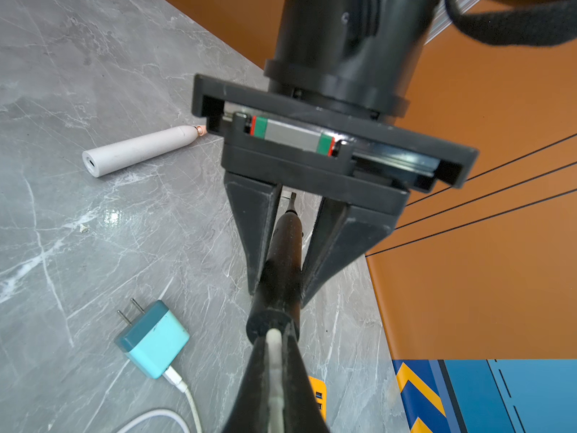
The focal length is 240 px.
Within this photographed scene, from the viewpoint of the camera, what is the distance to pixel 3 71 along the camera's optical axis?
8.19 inches

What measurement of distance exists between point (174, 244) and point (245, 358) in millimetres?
146

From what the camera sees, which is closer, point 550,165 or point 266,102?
point 266,102

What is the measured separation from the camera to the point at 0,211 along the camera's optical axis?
178 mm

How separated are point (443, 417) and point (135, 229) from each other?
57.3 cm

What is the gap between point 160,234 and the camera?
0.850 ft

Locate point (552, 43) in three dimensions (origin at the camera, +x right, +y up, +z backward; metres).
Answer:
(0.082, 0.050, -0.079)

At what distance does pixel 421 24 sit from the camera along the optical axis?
7.8 centimetres

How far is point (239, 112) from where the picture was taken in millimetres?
83

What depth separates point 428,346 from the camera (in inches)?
18.92

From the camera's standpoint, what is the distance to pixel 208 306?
0.270 metres

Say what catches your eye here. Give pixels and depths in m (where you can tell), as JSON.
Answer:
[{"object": "black toothbrush", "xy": [283, 244]}, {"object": "plug", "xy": [272, 354], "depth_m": 0.083}]

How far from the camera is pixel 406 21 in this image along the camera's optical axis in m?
0.075

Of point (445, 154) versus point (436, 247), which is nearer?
point (445, 154)

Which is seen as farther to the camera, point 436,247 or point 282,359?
point 436,247

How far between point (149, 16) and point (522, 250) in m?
0.680

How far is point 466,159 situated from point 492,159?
0.485 meters

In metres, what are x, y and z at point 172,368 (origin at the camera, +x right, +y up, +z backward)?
(-0.107, -0.130, -0.219)
